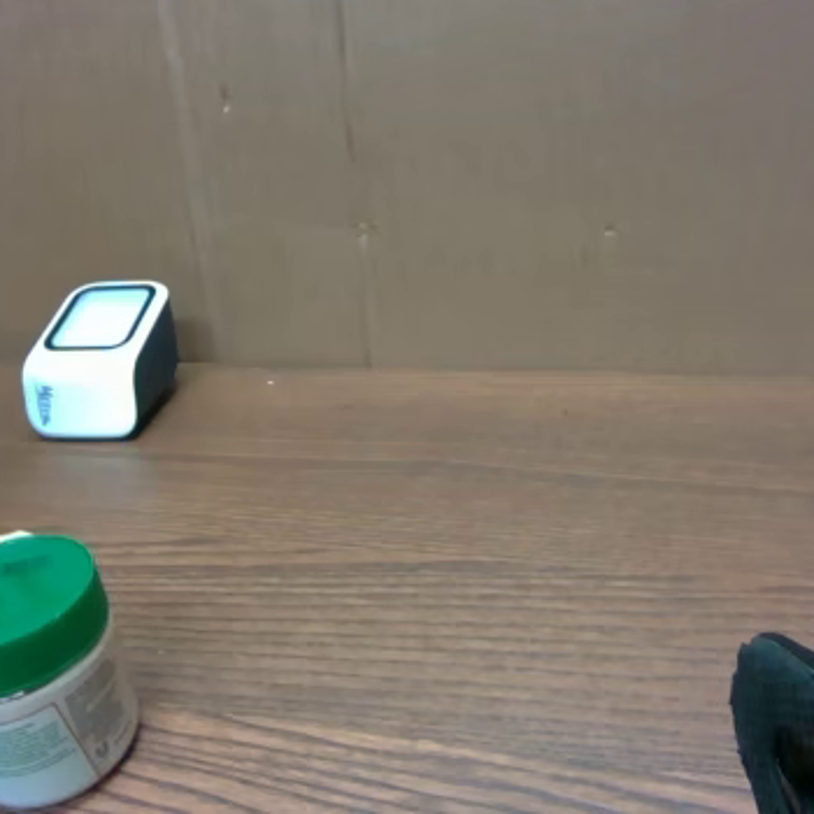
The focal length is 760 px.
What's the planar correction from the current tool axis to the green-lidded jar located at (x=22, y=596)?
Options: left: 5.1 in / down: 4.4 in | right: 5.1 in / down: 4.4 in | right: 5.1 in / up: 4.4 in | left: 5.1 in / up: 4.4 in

left: 5.1 in / down: 4.4 in

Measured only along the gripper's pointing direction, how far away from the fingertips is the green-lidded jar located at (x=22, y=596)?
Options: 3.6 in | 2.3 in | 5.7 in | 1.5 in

5.7 in

